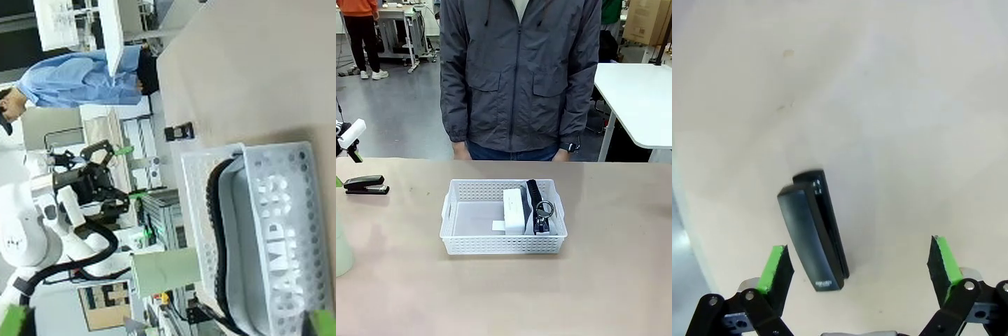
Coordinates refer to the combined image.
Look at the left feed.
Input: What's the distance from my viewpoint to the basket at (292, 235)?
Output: 46.6 cm
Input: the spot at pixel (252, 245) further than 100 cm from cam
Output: No
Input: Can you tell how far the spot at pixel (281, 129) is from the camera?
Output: 53.6 cm
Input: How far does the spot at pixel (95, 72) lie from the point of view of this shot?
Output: 219.3 cm
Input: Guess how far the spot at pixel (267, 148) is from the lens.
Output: 45.7 cm
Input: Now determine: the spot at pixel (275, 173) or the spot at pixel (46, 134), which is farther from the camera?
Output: The spot at pixel (46, 134)
